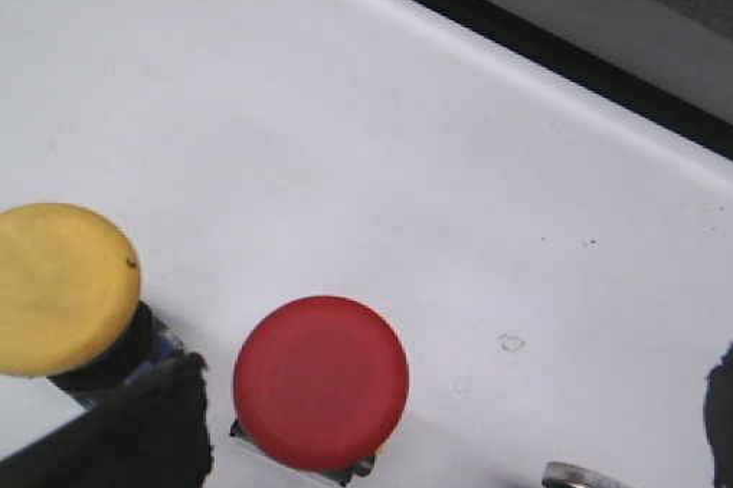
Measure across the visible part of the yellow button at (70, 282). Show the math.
Actual span ~ 3.6 cm
Opposite edges: (70, 205), (70, 369)
Apparent span = 369 - 205 = 164 px
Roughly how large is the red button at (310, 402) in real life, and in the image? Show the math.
Actual span ~ 3.8 cm
Opposite edges: (282, 460), (360, 305)
Apparent span = sqrt((360 - 282)**2 + (460 - 305)**2) = 174 px
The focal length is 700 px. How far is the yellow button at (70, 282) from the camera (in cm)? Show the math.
Distance = focal length * actual span / apparent span = 700 * 3.6 / 164 = 15.4 cm
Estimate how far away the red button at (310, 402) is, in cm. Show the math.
Distance = focal length * actual span / apparent span = 700 * 3.8 / 174 = 15.3 cm
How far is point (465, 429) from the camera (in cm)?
23.5
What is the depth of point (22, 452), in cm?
7.0
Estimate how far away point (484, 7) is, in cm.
29.5
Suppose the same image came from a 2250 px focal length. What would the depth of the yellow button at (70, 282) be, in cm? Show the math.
Distance = focal length * actual span / apparent span = 2250 * 3.6 / 164 = 49.4 cm
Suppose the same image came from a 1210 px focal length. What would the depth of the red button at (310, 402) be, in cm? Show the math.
Distance = focal length * actual span / apparent span = 1210 * 3.8 / 174 = 26.4 cm
